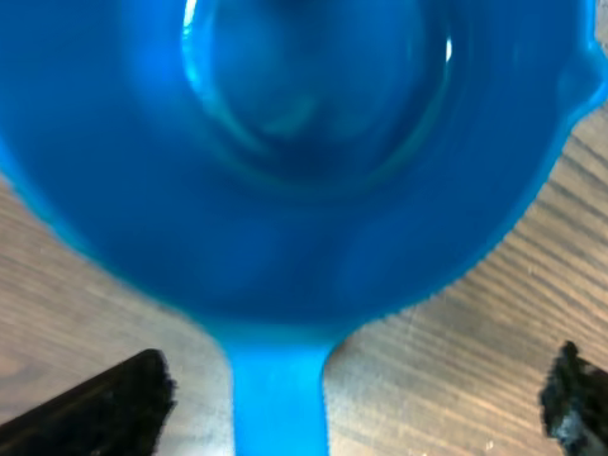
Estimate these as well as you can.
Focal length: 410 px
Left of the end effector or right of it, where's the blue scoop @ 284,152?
left
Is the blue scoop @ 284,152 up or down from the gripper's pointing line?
up
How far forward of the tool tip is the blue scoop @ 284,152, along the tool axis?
35 mm
